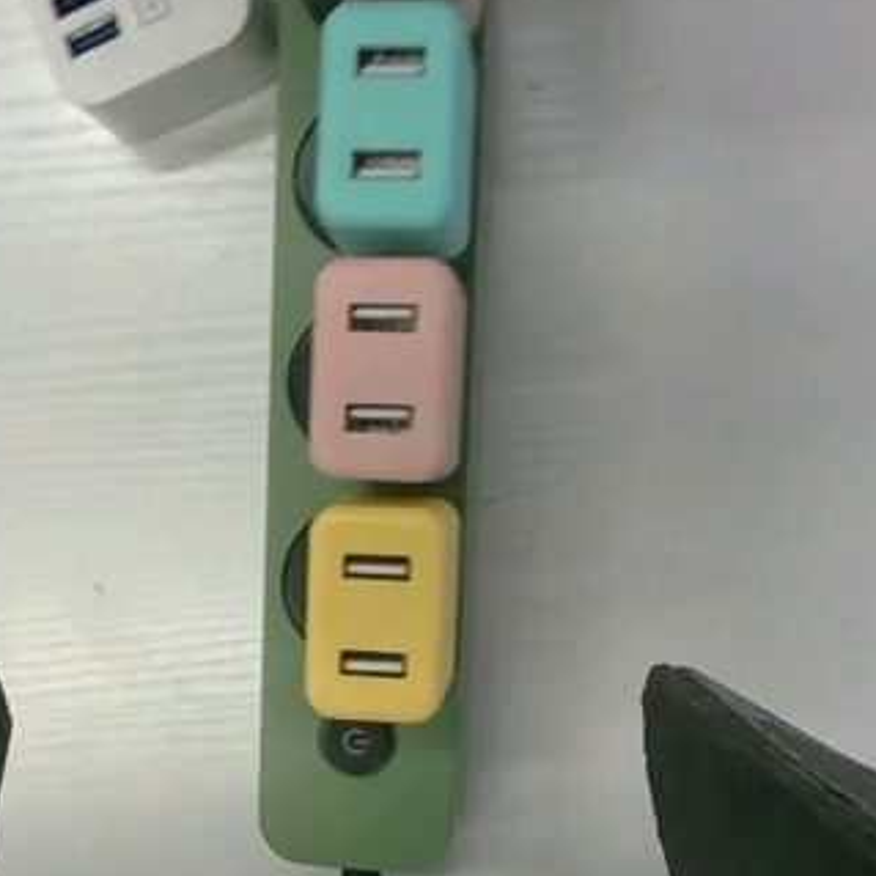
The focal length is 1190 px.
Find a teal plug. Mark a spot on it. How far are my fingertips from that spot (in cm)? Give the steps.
Where the fingertips would meet: pixel (316, 690), depth ≈ 15.0 cm
Teal plug: pixel (396, 42), depth ≈ 20.8 cm
Ahead = object depth - fingertip depth = 20.8 - 15.0 = 5.8 cm
Right of the fingertips ≈ 1.4 cm
Down from the fingertips ≈ -10.7 cm
Distance = sqrt(ahead^2 + right^2 + down^2) = sqrt(5.8^2 + 1.4^2 + (-10.7)^2) = 12.3 cm
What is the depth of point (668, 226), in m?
0.277
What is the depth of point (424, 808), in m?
0.267
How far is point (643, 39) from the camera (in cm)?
27.4
